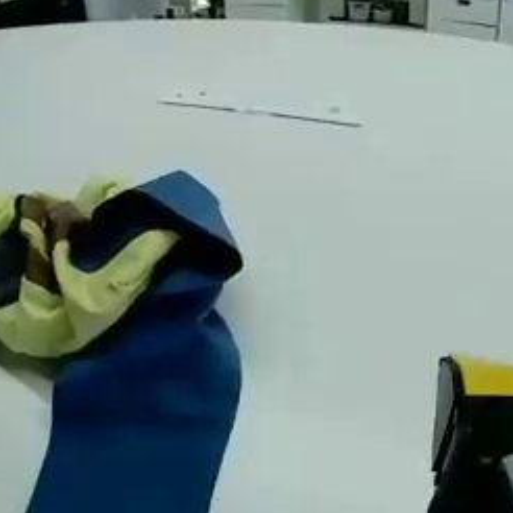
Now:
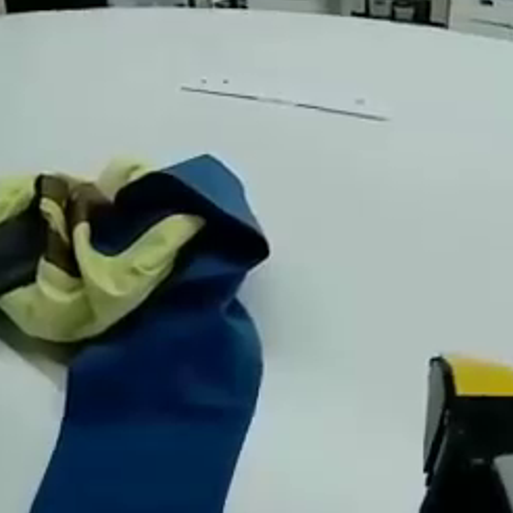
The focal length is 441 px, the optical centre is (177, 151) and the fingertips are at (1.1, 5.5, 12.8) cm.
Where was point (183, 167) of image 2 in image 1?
[156, 184]
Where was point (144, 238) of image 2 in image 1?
[121, 255]
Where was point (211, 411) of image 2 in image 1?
[193, 420]
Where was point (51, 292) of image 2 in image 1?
[33, 310]
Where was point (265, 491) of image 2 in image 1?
[251, 494]
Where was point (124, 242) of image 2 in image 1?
[101, 259]
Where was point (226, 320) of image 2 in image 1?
[203, 331]
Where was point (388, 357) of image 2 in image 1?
[368, 363]
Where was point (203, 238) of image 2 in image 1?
[177, 253]
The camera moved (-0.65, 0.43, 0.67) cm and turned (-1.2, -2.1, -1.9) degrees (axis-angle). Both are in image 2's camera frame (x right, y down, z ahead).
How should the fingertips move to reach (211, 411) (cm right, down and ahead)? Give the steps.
In image 1: (193, 420)
Lens distortion: too large to triangulate
Depth ~ 19.5 cm
Right of the camera ~ 1.7 cm
Down from the camera ~ 13.2 cm
Offset = (right, down, depth) - fingertips = (1.7, 13.2, 19.5) - (1.1, 5.5, 12.8) = (0.6, 7.7, 6.7) cm
Between the fingers? no
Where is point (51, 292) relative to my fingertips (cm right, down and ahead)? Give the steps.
In image 1: (33, 310)
Lens distortion: too large to triangulate
Depth ~ 23.8 cm
Right of the camera ~ -7.3 cm
Down from the camera ~ 8.2 cm
Offset = (right, down, depth) - fingertips = (-7.3, 8.2, 23.8) - (1.1, 5.5, 12.8) = (-8.4, 2.7, 11.0) cm
Between the fingers? no
